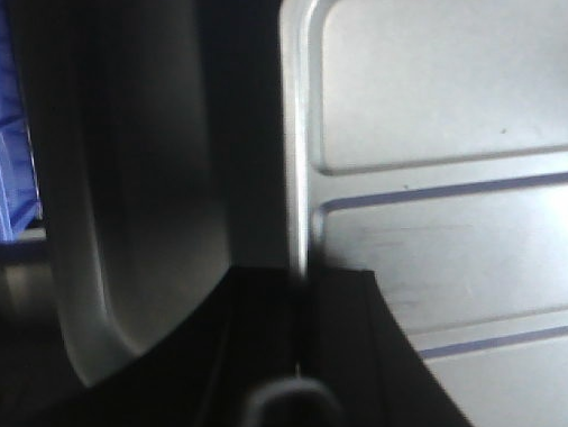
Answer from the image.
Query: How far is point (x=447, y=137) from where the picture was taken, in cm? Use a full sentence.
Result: Point (x=447, y=137) sits 11.9 cm from the camera.
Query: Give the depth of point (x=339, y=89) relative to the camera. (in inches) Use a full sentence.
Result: Seen from the camera, point (x=339, y=89) lies at a depth of 4.6 in.
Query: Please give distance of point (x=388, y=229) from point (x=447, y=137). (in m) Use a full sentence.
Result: Between point (x=388, y=229) and point (x=447, y=137), the distance is 0.024 m.
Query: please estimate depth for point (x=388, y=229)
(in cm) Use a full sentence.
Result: In camera coordinates, point (x=388, y=229) has a depth of 12.5 cm.
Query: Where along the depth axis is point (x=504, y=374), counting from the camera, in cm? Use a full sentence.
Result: Seen from the camera, point (x=504, y=374) lies at a depth of 14.5 cm.
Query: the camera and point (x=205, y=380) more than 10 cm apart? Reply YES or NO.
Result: NO
